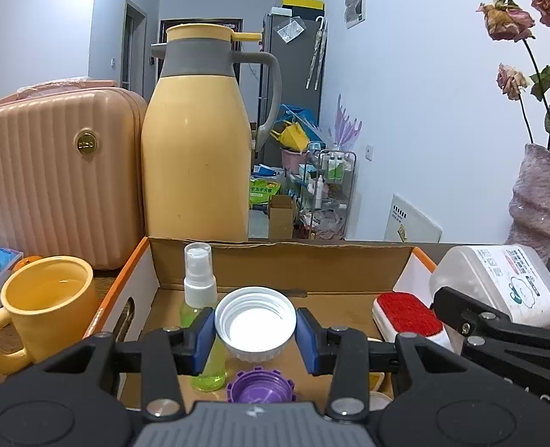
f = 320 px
[request] Give me the range from the camera to the cardboard box at x=283, y=269. No need to be exact.
[reply] Its depth is about 37cm.
[request] Determine the distance from the green spray bottle at x=200, y=294 to the spot at pixel x=97, y=20. No need to be exact.
[reply] About 284cm.
[request] For the log: distance between the white jar lid at x=256, y=327 and the red-topped brush at x=406, y=315? No need to be exact.
[reply] Best guess: 19cm.
[request] What depth would a depth sensor at the camera report for the red-topped brush at x=406, y=315? No need to be exact.
[reply] The depth is 27cm.
[request] Tell me the distance from the camera to the purple cap at x=261, y=388. No need to be exact.
[reply] 23cm or so.
